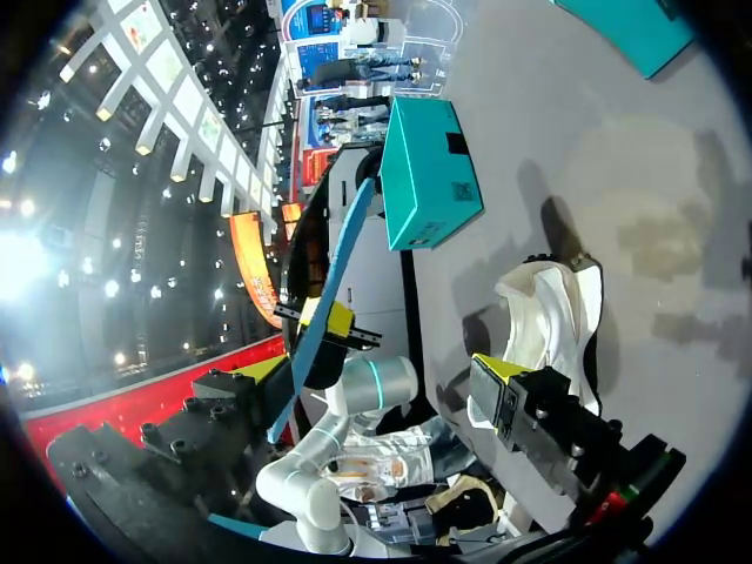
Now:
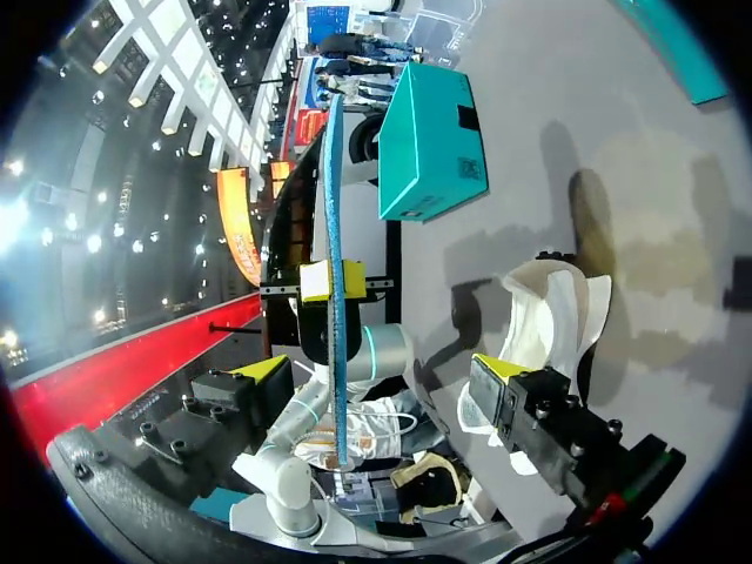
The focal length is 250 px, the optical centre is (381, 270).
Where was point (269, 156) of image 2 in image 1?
[279, 199]
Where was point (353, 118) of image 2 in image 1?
[356, 153]
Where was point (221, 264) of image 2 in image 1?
[241, 308]
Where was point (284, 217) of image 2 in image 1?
[299, 257]
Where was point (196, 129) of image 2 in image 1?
[205, 176]
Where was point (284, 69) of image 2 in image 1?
[284, 111]
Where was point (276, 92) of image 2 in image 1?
[279, 134]
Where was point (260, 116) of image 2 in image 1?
[266, 160]
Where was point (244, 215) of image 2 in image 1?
[260, 258]
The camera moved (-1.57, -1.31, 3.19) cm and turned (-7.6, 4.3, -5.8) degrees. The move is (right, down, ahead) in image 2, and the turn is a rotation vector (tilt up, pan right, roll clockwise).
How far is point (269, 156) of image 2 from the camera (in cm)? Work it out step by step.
Same point in image 1: (279, 199)
Lens distortion: too large to triangulate
Estimated depth ≈ 650.8 cm
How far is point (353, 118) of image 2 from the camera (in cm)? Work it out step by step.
Same point in image 1: (356, 153)
Lens distortion: too large to triangulate
Estimated depth ≈ 266.9 cm
